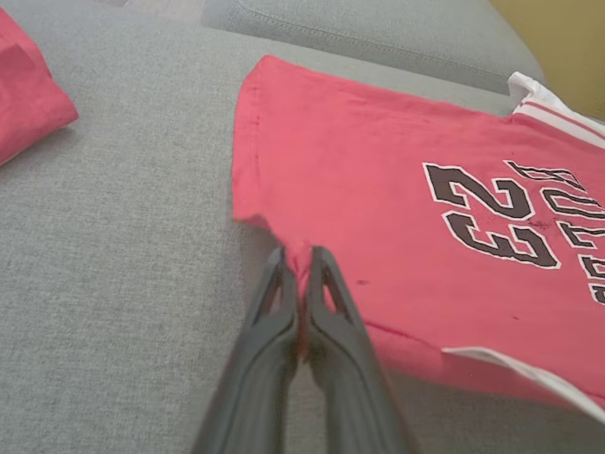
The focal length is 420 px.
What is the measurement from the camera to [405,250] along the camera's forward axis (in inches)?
9.97

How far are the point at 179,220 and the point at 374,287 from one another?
0.11 meters

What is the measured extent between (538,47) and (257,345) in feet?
2.99

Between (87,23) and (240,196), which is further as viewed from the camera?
(87,23)

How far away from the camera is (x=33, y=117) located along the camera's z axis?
0.23 metres

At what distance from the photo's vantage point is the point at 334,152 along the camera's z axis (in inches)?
11.89

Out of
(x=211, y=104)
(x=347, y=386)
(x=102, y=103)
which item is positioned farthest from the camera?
(x=211, y=104)

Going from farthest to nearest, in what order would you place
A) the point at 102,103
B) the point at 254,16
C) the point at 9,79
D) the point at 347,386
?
the point at 254,16 → the point at 102,103 → the point at 9,79 → the point at 347,386

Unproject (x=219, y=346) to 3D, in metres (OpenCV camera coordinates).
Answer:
(-0.039, 0.056, 0.200)

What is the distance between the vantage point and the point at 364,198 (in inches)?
10.89

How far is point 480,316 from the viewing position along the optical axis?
0.23 m

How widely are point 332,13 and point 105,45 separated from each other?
0.36 m

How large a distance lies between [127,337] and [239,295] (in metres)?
0.06

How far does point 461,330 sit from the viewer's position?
8.56 inches

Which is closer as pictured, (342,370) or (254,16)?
(342,370)

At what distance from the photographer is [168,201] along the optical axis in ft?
0.80

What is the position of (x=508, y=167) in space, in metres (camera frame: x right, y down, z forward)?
(0.169, -0.049, 0.345)

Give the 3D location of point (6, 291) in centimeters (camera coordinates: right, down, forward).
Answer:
(-13.6, 3.0, 19.0)

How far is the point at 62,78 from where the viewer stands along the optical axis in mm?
299

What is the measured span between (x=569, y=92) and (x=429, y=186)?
0.57m

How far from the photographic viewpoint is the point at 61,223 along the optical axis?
0.716 ft

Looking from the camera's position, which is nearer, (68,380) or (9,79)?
(68,380)

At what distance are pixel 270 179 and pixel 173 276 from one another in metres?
0.09
